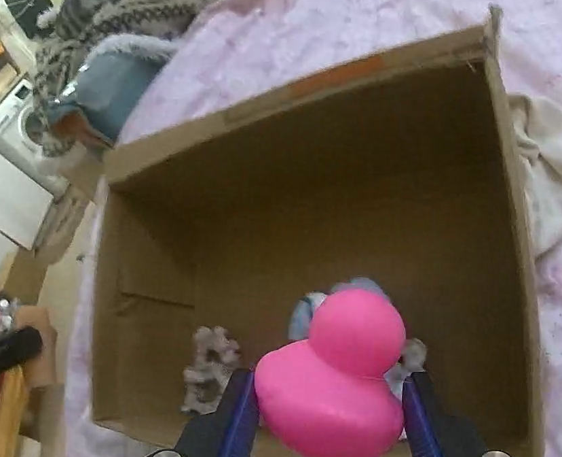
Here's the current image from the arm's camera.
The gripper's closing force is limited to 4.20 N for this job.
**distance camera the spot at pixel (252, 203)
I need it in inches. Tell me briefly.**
The depth of the spot at pixel (252, 203) is 14in.

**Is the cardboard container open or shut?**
It is open at the top.

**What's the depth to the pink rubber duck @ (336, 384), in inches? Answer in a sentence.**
Looking through the camera, the pink rubber duck @ (336, 384) is about 4in away.

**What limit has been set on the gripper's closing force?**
4.20 N

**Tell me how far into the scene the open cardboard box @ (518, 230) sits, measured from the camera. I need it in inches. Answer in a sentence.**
The photo places the open cardboard box @ (518, 230) at a depth of 5in.

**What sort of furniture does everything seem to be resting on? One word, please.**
Bed

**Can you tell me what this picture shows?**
A gripper holds a bright pink duck-shaped toy over a brown cardboard box with a few small soft-looking items in it, set on a pale pink patterned cover.

